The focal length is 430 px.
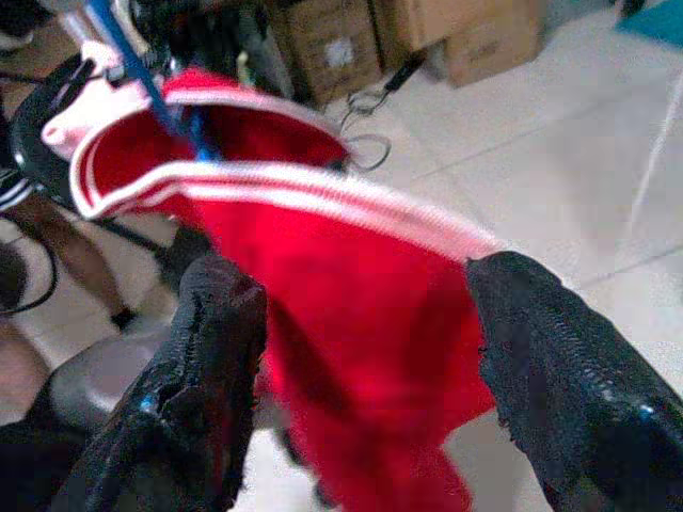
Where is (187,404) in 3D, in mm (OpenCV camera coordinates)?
(-22, 22, 60)

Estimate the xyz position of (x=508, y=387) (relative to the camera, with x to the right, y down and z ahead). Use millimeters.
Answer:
(31, 27, 80)

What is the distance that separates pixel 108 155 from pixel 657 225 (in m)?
1.15

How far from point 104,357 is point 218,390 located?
1.296ft

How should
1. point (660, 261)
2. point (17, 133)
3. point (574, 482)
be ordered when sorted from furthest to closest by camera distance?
1. point (660, 261)
2. point (17, 133)
3. point (574, 482)

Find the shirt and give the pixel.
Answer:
[321, 277]

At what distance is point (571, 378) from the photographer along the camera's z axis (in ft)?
0.20

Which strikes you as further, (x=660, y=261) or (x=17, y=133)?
(x=660, y=261)

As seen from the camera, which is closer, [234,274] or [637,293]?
[234,274]

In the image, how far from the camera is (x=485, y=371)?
90 millimetres

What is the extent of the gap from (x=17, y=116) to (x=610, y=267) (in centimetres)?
118.1

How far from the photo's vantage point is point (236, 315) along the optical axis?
0.08 m

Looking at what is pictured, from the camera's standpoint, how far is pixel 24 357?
95.9 centimetres

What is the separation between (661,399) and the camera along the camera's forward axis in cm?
5.4

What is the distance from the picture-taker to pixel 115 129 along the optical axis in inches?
6.48

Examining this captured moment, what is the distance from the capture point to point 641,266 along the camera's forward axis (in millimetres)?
941

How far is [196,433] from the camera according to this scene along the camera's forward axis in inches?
2.38

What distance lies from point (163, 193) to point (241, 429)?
113 millimetres
